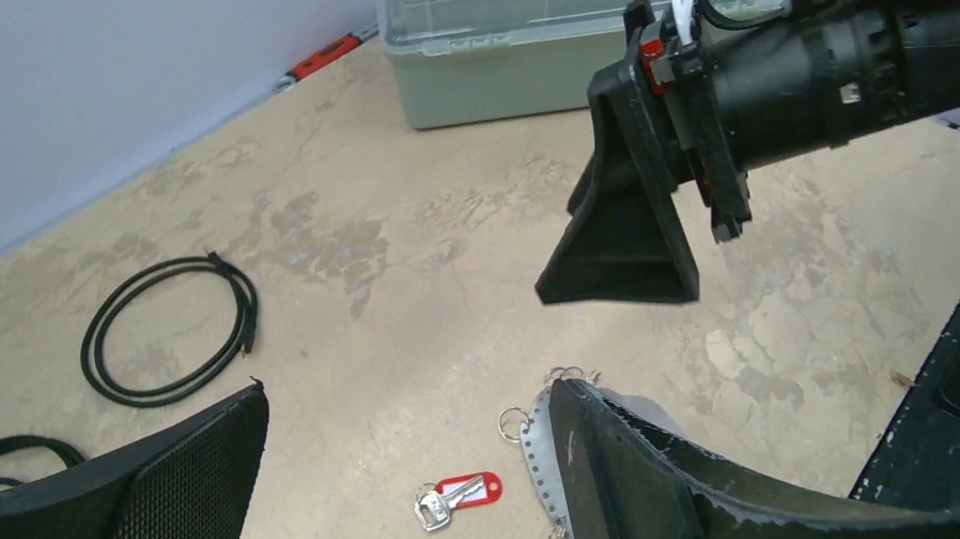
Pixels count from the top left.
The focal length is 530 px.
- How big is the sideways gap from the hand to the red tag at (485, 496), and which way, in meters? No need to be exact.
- 0.04 meters right
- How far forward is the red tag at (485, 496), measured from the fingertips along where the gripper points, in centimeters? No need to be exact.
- 7 centimeters
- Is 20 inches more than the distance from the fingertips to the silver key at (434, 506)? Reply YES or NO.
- YES
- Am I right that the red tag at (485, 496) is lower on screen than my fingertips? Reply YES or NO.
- YES
